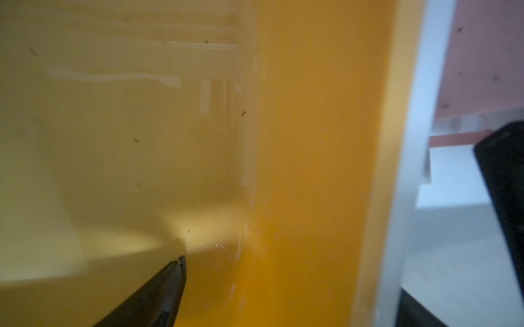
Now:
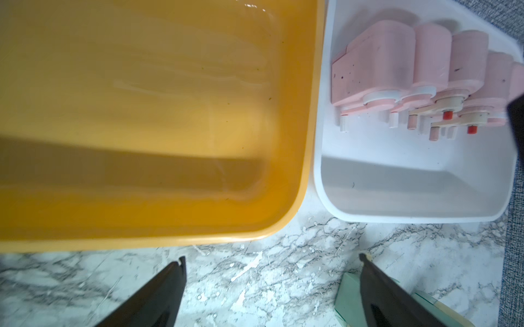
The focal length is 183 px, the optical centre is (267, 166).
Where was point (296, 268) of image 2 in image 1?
out of view
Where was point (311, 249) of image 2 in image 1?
out of view
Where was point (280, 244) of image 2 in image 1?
out of view
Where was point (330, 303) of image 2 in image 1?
out of view
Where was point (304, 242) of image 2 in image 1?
out of view
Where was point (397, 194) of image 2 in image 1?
[468, 248]
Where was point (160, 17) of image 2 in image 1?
out of view
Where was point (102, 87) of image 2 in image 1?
out of view
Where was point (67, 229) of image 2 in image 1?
out of view
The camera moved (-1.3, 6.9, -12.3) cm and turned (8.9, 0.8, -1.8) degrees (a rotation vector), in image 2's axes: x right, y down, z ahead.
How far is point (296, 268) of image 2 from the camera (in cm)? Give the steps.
Match in image 1: out of view, so can't triangulate
Depth by eye ≈ 24.7 cm
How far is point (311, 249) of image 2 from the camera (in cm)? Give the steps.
Match in image 1: out of view, so can't triangulate
Depth by eye ≈ 25.2 cm
